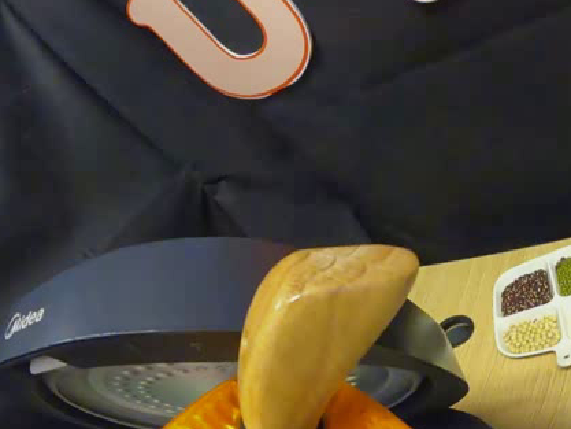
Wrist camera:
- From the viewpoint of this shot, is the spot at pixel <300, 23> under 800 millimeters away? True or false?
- true
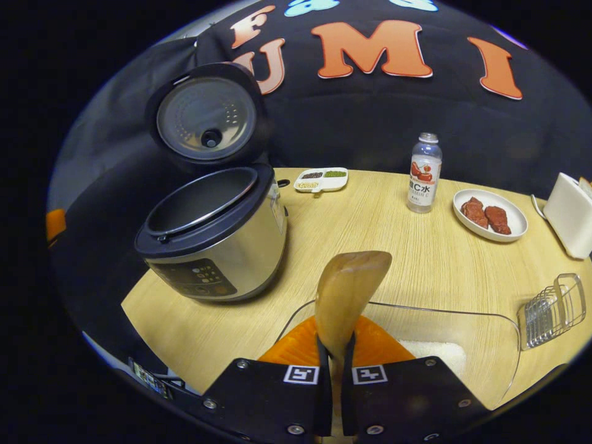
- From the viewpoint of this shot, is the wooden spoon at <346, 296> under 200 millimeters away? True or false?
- true
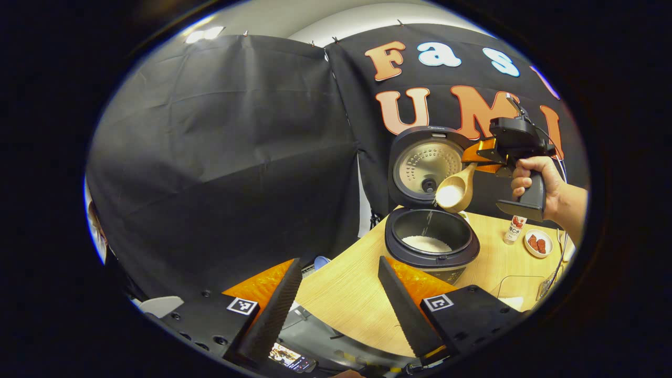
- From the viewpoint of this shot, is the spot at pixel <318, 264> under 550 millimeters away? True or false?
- false
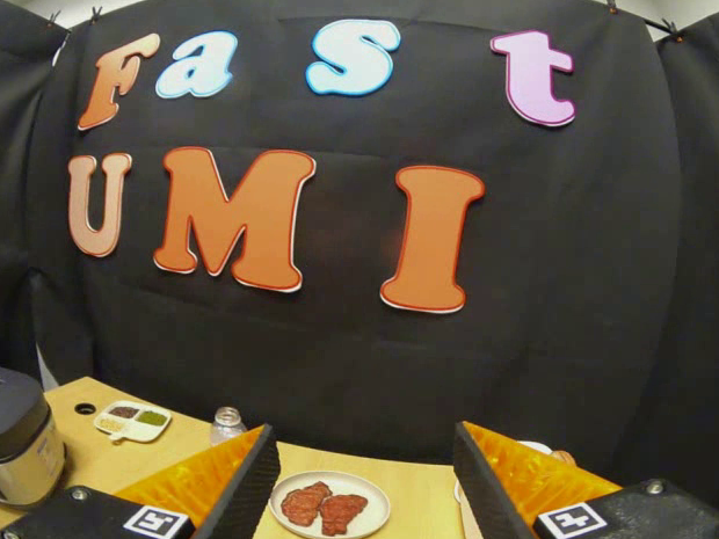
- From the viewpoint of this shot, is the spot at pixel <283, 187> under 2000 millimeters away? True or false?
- true
